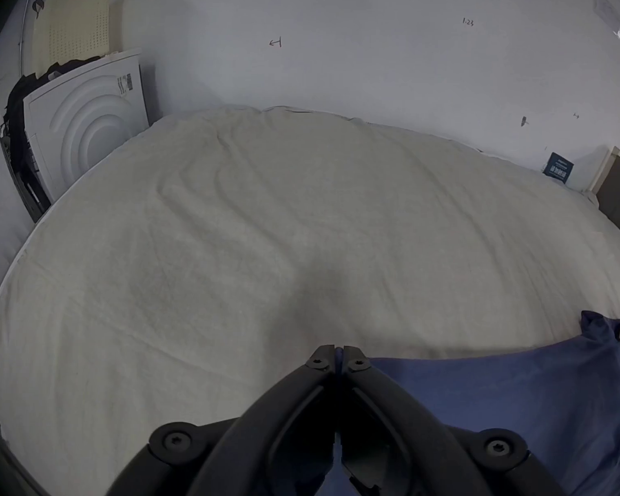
- farther from camera: point x=393, y=77 than point x=508, y=193? Answer yes or no.
- Yes.
- Depth to point x=166, y=132, please. Answer in inches.
- 23 inches.
- whether point x=363, y=44 is farther from the viewer than point x=442, y=324
Answer yes or no.
- Yes.
- What's the distance to point x=435, y=211 from the camera position? Answer in inches.
- 14 inches.
- Point x=394, y=355 — depth? Answer in inches.
- 8 inches.
- what is distance between point x=394, y=355 and point x=363, y=44
Answer in inches.
- 34 inches.
